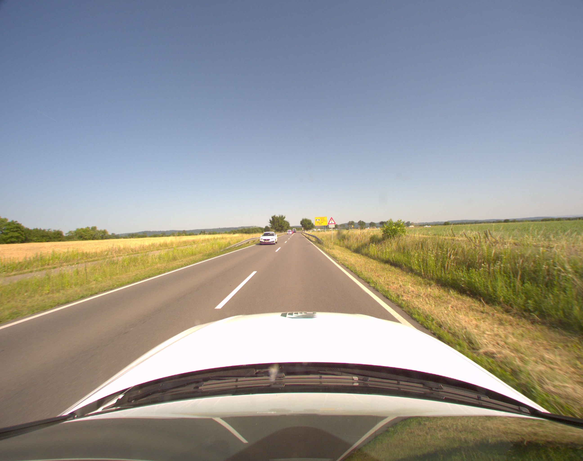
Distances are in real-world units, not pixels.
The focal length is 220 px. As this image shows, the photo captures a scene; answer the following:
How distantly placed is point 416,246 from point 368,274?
4.28m

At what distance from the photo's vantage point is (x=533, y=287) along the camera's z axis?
4482mm

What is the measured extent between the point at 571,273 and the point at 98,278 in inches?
519

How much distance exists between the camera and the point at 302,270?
27.5 feet

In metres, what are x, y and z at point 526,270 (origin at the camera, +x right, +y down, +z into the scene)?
(5.18, 0.92, 4.88)

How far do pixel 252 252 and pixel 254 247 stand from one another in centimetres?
510

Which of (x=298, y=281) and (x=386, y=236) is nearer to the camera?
(x=298, y=281)

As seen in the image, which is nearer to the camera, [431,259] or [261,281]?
[261,281]

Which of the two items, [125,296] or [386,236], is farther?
[386,236]

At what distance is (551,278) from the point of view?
4.13 meters

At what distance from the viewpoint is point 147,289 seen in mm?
6092

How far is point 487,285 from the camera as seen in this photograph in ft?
16.3

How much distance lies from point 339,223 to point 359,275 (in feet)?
51.9

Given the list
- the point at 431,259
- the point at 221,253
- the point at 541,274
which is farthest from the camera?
the point at 221,253

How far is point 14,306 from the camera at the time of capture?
4949 mm

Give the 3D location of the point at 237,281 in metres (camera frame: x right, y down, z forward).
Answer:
(-1.78, 1.58, 6.67)

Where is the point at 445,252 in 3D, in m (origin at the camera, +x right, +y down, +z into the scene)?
(4.79, 0.74, 6.97)

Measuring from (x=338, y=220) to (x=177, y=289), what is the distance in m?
18.6

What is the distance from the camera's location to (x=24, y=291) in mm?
6468

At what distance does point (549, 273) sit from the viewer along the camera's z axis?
14.8 feet

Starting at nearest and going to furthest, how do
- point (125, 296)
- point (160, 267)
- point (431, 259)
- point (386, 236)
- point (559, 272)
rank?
point (559, 272)
point (125, 296)
point (431, 259)
point (160, 267)
point (386, 236)

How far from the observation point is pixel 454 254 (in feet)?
23.9

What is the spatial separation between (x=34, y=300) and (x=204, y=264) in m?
5.57
